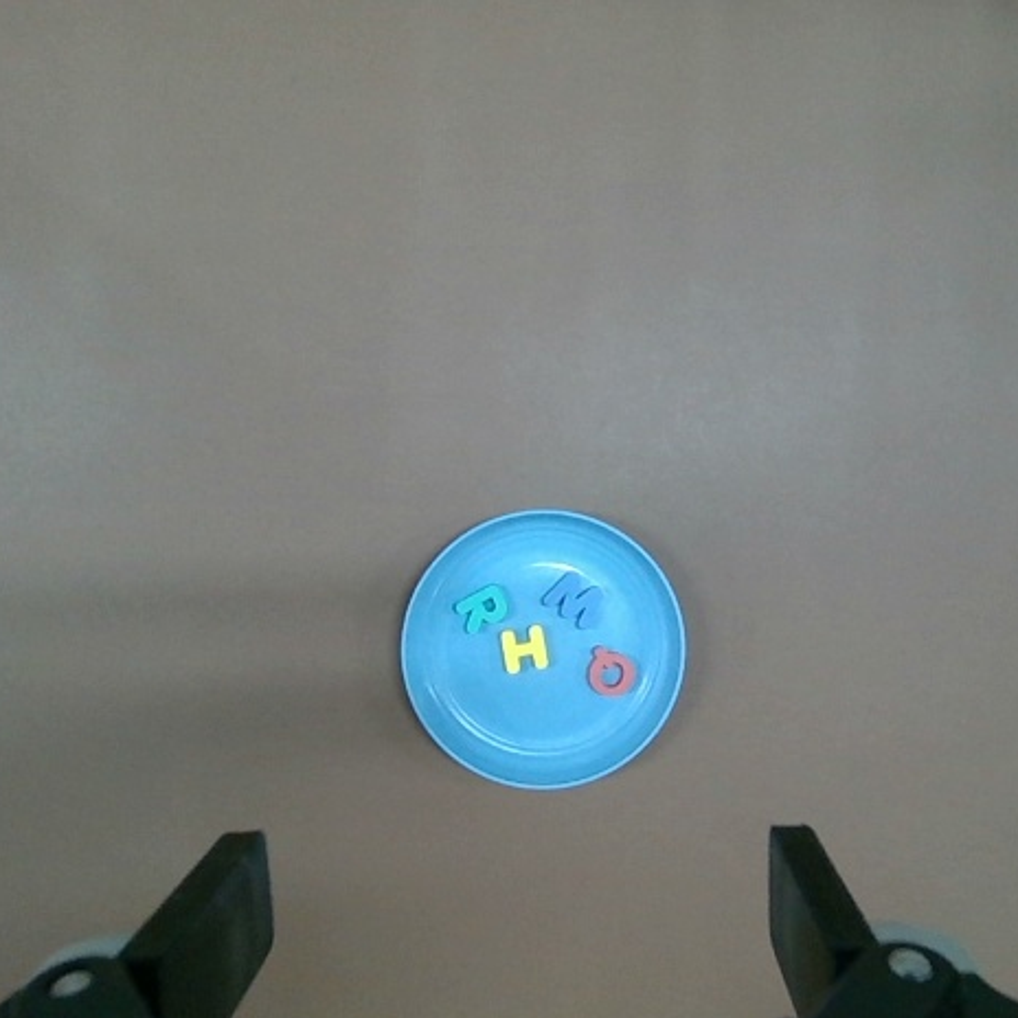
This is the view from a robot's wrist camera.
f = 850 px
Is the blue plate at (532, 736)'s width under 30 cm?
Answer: Yes
